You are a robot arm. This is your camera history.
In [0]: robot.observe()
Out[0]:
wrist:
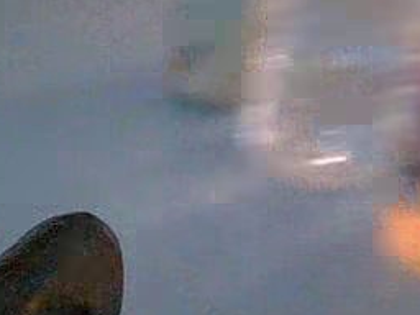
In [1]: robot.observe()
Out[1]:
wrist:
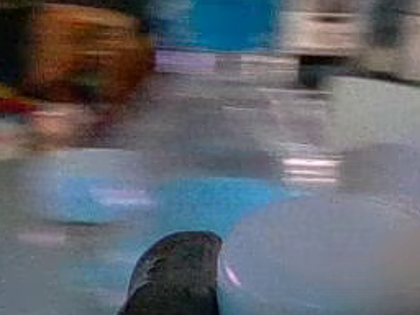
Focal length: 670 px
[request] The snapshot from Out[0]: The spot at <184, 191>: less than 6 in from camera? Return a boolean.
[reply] False
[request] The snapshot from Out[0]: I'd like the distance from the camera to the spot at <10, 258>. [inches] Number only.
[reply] 3.4
